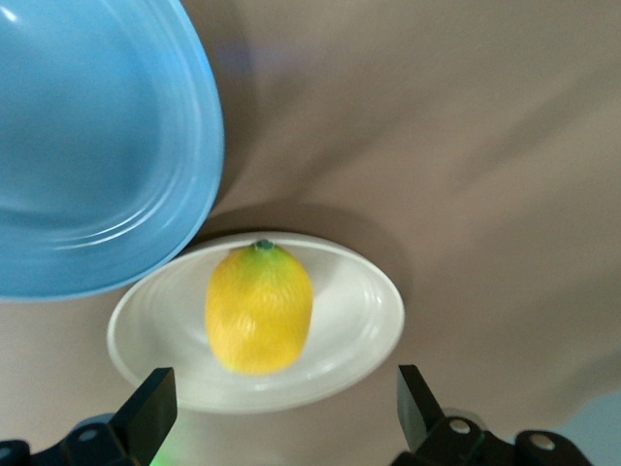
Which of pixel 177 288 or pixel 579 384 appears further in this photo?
pixel 579 384

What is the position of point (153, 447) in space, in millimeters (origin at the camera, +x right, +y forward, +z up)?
(-54, 127, -73)

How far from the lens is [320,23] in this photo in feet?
0.54

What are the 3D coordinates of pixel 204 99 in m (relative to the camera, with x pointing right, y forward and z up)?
(-0.046, 0.158, 0.057)

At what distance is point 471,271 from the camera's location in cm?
28.7

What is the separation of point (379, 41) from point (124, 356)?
0.26 metres

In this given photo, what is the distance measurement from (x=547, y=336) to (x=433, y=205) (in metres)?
0.23

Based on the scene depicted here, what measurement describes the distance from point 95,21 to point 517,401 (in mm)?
537

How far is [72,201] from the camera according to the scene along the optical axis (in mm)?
193

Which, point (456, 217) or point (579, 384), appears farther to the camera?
point (579, 384)

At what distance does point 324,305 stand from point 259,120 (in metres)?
0.15

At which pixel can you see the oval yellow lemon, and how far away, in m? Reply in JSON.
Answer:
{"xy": [260, 307], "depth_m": 0.205}

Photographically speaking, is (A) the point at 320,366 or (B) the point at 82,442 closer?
(B) the point at 82,442

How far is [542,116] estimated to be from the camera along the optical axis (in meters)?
0.21

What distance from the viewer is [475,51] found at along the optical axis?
0.595 feet

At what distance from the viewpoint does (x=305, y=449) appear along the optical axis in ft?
1.57

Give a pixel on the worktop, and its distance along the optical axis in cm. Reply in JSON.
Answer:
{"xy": [467, 146], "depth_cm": 21.5}

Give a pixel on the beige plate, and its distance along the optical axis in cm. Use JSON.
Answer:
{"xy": [358, 319], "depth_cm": 28.9}

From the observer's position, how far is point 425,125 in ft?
0.67

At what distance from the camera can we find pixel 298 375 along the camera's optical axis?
32.8 centimetres
